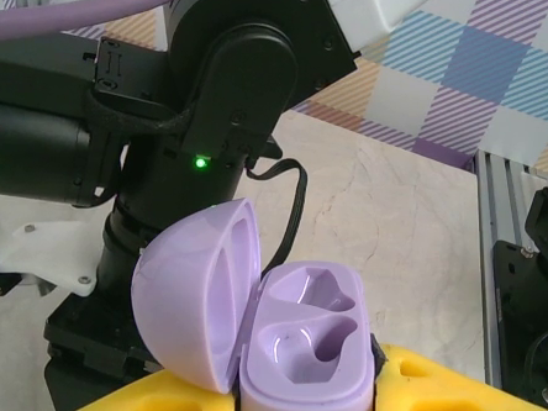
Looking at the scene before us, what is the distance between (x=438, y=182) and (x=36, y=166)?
20.42 inches

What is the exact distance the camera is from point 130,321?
0.251 m

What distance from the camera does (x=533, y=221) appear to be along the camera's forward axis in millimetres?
397

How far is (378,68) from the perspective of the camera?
2.252ft

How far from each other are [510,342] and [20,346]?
39.4 centimetres

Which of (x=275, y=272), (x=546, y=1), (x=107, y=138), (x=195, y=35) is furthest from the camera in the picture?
(x=546, y=1)

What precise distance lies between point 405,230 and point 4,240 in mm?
388

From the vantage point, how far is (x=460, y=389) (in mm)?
69

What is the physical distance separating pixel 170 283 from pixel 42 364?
32.0cm

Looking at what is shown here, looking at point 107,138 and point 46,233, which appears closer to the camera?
point 107,138

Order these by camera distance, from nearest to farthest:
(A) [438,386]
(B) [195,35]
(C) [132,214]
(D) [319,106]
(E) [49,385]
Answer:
1. (A) [438,386]
2. (B) [195,35]
3. (C) [132,214]
4. (E) [49,385]
5. (D) [319,106]

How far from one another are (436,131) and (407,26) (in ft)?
0.531

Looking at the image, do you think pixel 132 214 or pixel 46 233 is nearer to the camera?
pixel 132 214

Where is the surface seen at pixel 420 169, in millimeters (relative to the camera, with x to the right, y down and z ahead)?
(193, -47, 628)

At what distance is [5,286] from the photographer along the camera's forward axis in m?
0.272

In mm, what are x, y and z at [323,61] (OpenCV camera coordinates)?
(20, -56, 187)

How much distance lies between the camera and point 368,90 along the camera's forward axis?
70.9 cm

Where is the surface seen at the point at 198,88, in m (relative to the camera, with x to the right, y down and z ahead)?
(-0.027, -0.043, 0.178)

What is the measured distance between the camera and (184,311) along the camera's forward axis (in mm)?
68

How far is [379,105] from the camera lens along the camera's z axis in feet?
2.349

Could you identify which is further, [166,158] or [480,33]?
[480,33]

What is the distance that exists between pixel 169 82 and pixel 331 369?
6.53 inches

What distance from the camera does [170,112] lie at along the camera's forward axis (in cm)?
19.3
